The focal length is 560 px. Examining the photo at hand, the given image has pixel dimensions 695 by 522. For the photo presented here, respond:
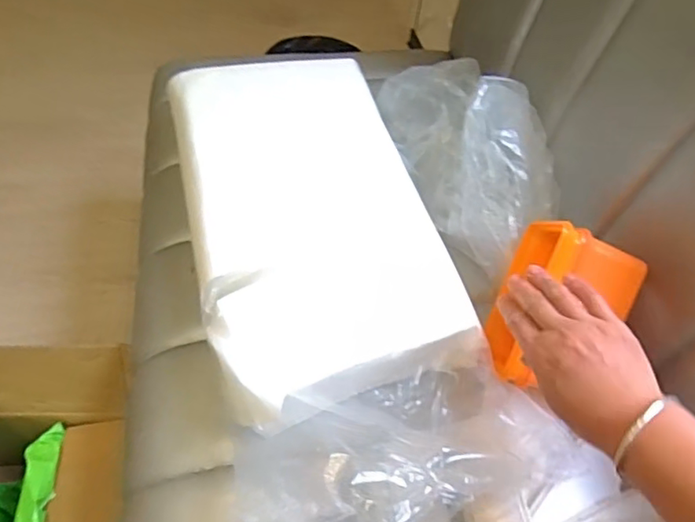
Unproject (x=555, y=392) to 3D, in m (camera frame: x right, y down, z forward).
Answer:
(0.151, 0.095, 0.408)

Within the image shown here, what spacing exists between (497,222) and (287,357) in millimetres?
283

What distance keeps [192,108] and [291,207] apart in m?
0.21

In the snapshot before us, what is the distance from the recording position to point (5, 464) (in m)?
0.93

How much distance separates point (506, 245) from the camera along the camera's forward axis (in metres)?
0.64

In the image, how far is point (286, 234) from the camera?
0.63 meters

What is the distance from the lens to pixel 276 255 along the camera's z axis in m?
0.61

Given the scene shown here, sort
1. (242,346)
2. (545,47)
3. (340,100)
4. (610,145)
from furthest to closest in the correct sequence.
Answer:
(340,100), (545,47), (610,145), (242,346)

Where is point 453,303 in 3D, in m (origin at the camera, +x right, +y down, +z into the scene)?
(0.110, 0.044, 0.585)

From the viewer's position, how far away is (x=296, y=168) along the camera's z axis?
69.8cm

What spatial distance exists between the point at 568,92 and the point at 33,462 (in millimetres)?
807

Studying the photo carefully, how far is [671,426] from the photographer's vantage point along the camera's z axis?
35.5 cm

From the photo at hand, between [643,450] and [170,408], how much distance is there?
0.45 metres

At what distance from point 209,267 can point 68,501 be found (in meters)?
0.39

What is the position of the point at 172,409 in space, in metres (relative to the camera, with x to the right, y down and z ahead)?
(-0.185, 0.156, 0.593)

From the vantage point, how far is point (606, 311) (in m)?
0.43

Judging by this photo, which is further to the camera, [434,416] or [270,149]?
[270,149]

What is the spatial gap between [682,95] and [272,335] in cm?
44.7

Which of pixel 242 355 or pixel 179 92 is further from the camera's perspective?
pixel 179 92

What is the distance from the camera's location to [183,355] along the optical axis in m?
0.63

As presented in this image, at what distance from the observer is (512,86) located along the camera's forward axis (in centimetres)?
67.9

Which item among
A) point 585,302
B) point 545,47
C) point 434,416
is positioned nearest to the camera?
point 585,302

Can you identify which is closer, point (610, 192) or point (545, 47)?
point (610, 192)
